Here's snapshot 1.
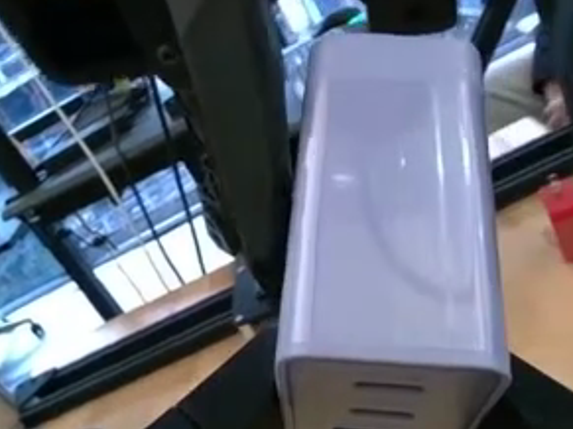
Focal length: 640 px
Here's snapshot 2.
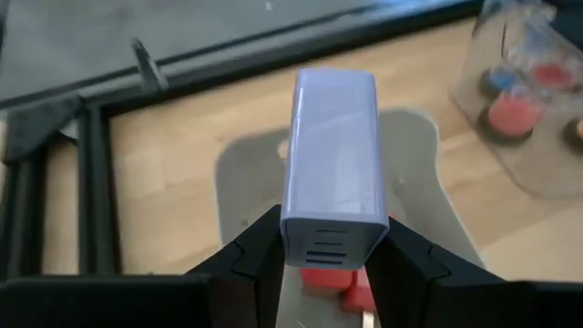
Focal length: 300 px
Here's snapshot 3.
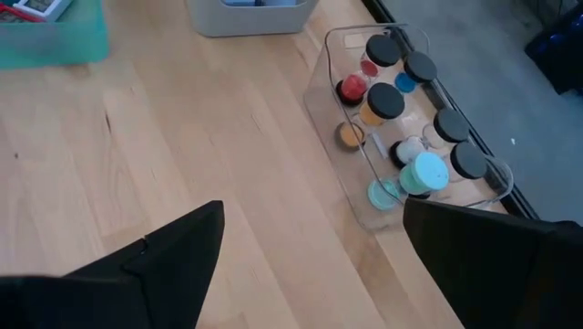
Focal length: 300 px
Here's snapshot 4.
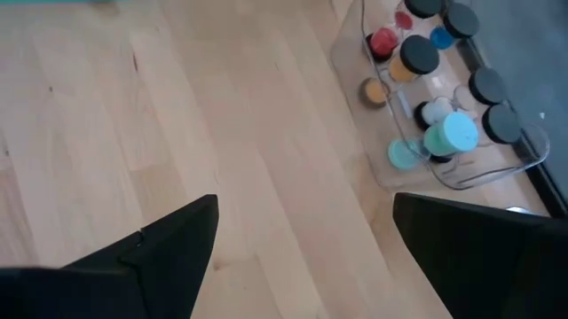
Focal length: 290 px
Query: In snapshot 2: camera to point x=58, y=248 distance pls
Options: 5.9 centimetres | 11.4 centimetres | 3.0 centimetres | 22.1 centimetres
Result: 22.1 centimetres
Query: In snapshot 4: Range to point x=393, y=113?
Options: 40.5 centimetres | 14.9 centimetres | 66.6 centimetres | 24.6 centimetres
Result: 40.5 centimetres
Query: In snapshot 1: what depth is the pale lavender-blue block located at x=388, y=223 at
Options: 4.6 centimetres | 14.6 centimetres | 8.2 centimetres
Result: 8.2 centimetres
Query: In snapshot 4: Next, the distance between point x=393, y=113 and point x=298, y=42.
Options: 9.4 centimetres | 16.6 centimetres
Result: 16.6 centimetres
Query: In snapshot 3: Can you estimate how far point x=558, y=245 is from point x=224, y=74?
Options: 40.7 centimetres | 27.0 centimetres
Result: 40.7 centimetres
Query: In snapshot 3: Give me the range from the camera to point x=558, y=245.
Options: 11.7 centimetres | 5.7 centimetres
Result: 5.7 centimetres
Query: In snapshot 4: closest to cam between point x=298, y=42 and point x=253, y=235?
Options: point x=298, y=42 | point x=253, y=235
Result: point x=253, y=235
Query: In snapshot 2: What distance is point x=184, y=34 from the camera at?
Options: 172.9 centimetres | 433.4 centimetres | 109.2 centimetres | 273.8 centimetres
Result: 172.9 centimetres
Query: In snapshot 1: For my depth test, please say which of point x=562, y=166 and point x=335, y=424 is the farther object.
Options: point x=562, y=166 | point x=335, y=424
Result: point x=562, y=166
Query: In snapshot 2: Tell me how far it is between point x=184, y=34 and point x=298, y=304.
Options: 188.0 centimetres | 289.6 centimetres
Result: 188.0 centimetres
